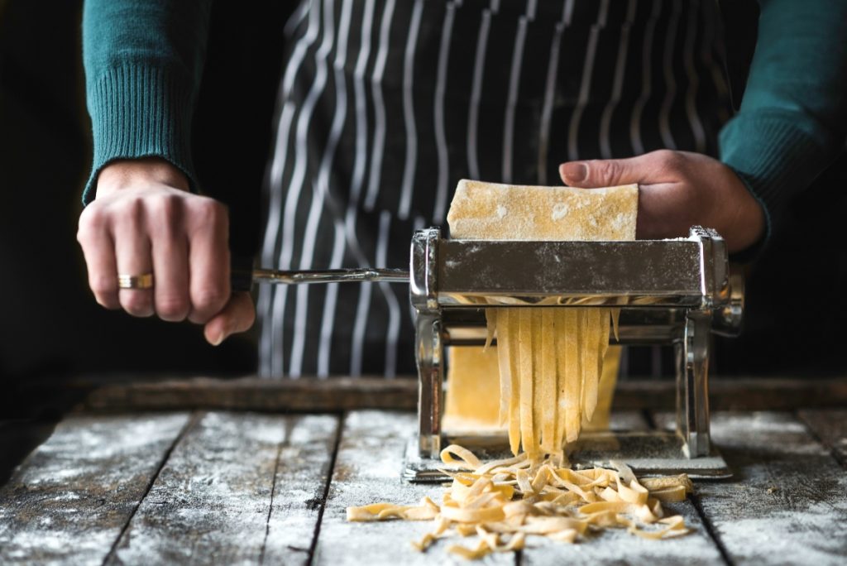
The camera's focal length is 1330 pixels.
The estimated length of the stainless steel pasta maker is 300mm.
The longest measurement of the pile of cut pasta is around 210mm.
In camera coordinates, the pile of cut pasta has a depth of 818mm.
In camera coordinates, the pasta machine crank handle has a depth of 856mm.
